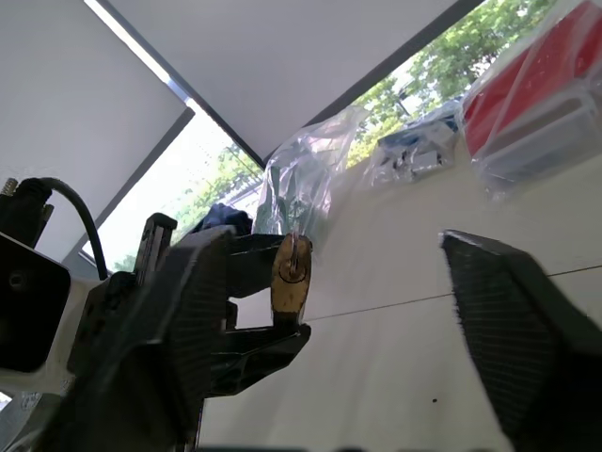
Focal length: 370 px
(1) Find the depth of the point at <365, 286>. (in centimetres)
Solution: 39.7 cm or so.
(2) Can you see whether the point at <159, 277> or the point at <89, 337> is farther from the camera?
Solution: The point at <89, 337>, it's more distant.
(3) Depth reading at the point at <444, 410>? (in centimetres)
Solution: The camera is 22.6 cm from the point at <444, 410>.
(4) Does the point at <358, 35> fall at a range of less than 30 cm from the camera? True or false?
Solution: False.
